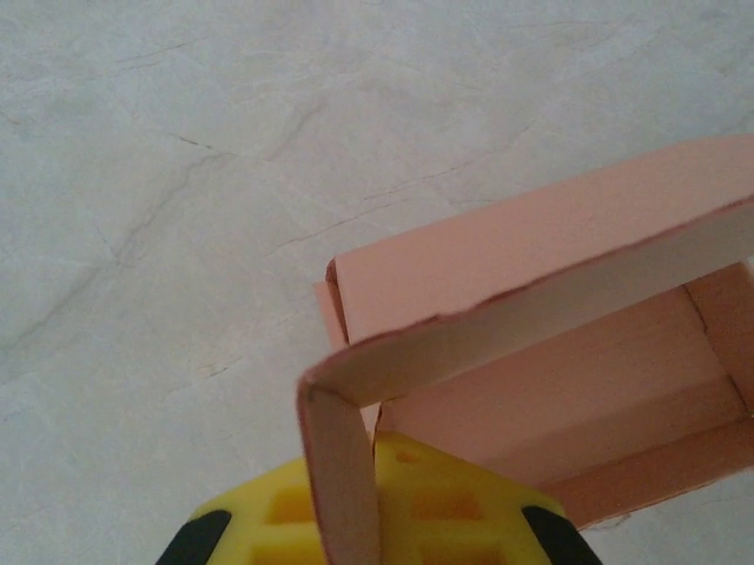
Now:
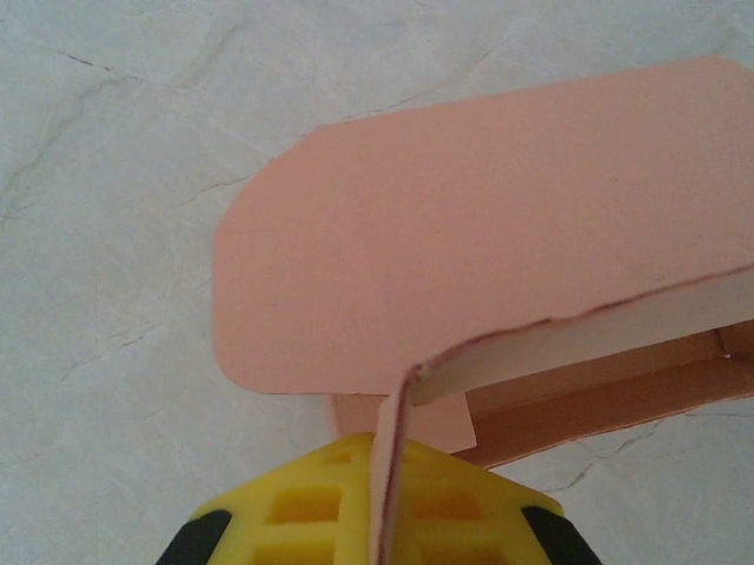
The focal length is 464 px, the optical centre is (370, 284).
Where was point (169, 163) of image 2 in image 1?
[254, 222]
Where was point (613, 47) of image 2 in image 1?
[644, 117]
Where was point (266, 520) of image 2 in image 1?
on the gripper
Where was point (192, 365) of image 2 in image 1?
[267, 394]
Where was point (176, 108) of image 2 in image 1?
[261, 177]
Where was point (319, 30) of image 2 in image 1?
[381, 111]
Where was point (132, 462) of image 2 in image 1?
[213, 478]
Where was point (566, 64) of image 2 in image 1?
[600, 133]
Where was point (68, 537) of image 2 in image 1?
[157, 542]
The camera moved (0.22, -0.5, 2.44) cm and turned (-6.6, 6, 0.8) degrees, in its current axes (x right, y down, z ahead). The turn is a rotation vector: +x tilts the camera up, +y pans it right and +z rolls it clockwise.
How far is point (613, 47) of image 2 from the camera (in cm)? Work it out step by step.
Match in image 1: (644, 117)
Lens distortion: small
Without the rotation = (644, 117) rotated by (6.6, -6, -0.8) degrees = (591, 61)
Shift in x = 591 - 613 = -22 px
Pixels from centre = 591 - 370 = 221 px
Depth = (focal length × move right - pixels from centre × move ahead) / shift = (464 × 0.22 - 221 × 2.44) / (-22) = (102.08 - 539.24) / (-22) = -437.16 / (-22) = 19.9 cm
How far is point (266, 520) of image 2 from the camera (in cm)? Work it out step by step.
Match in image 1: it moves with the camera, so can't triangulate
Depth by eye ≈ 6.1 cm
